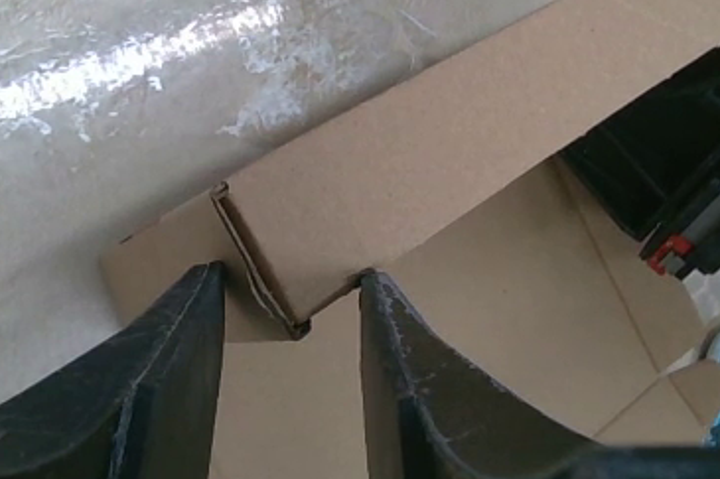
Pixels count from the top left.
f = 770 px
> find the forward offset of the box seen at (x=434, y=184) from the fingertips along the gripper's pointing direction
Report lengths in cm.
The box seen at (x=434, y=184): 1.7 centimeters.
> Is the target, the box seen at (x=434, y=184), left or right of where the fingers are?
Easy: right.
